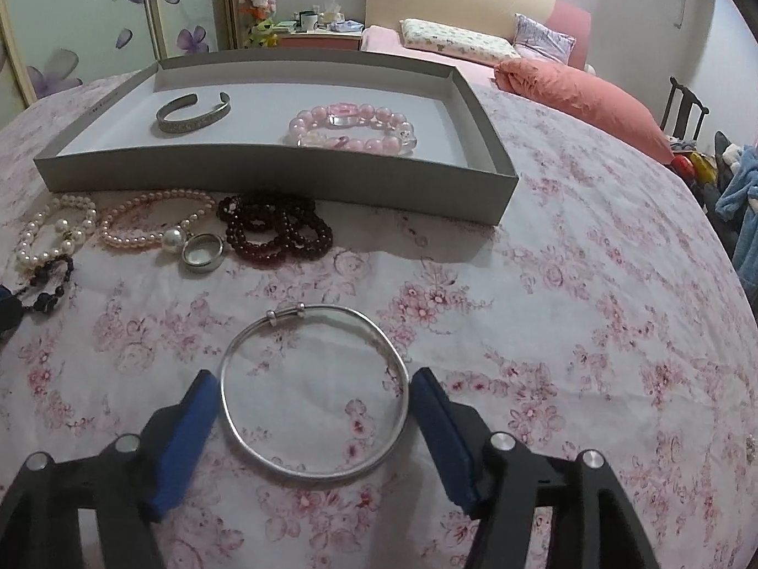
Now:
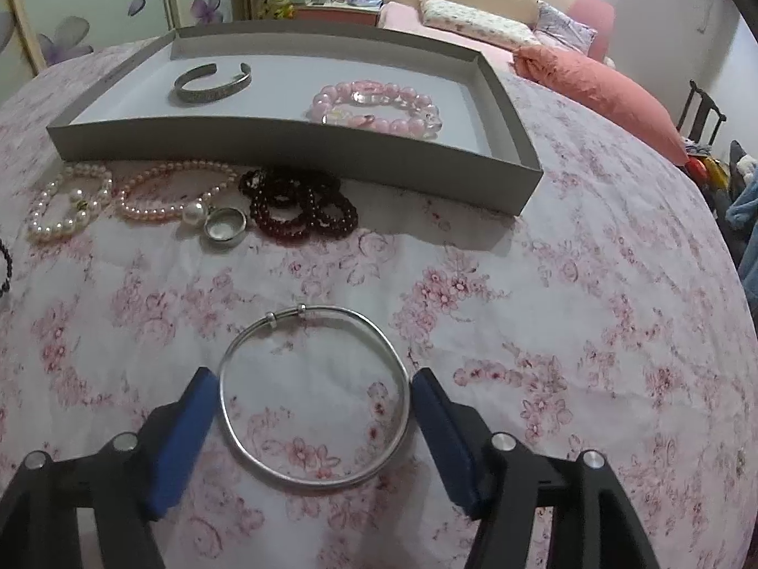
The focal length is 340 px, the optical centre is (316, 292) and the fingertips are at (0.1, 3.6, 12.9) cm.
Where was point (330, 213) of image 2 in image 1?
[305, 234]
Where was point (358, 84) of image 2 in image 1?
[334, 107]
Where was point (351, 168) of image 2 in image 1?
[327, 188]
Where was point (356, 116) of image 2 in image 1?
[330, 138]
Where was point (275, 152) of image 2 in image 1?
[252, 177]
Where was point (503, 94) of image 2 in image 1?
[478, 106]
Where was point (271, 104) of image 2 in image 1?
[249, 130]
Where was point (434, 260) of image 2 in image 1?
[411, 275]
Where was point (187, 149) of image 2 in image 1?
[168, 178]
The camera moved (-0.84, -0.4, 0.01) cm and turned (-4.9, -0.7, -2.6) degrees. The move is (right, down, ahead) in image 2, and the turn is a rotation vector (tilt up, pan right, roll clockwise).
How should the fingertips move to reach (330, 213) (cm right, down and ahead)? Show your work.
Same point in image 1: (305, 234)
Lens distortion: small
With the camera's turn undone = (305, 234) rotated by (4.9, 0.7, 2.6) degrees = (312, 203)
Disparity in x = 312 - 330 = -18 px
Pixels from centre = 312 - 316 = -4 px
Depth = (focal length * move right - pixels from centre * move ahead) / disparity = (340 * (-0.84) - (-4) * 0.01) / (-18) = (-285.6 - (-0.04)) / (-18) = -285.56 / (-18) = 15.9 cm
Right of the camera = (x - centre x) * depth / focal length = (330 - 316) * 15.9 / 340 = 0.7 cm
Down from the camera = (y - centre y) * depth / focal length = (213 - 292) * 15.9 / 340 = -3.7 cm
From the fingertips = (right, down, depth) - fingertips = (0.7, -3.7, 15.9) - (0.1, 3.6, 12.9) = (0.6, -7.3, 3.0) cm
Would closing now pinch that exact spot? no
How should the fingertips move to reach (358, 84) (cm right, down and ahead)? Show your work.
Same point in image 1: (334, 107)
Lens distortion: too large to triangulate
Depth ≈ 21.4 cm
Right of the camera ≈ 3.1 cm
Down from the camera ≈ -15.3 cm
From the fingertips = (right, down, depth) - fingertips = (3.1, -15.3, 21.4) - (0.1, 3.6, 12.9) = (3.0, -18.9, 8.5) cm
Would closing now pinch that exact spot? no
